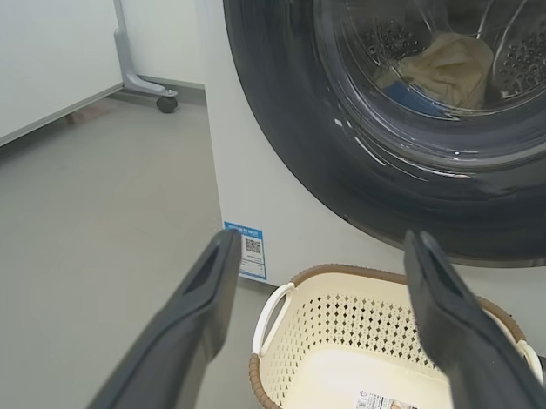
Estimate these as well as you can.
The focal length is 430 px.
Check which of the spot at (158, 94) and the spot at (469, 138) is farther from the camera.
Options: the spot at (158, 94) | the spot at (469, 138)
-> the spot at (158, 94)
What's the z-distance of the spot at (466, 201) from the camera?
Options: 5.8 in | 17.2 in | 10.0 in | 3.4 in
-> 17.2 in
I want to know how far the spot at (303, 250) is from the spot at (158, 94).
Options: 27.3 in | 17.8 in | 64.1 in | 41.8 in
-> 41.8 in
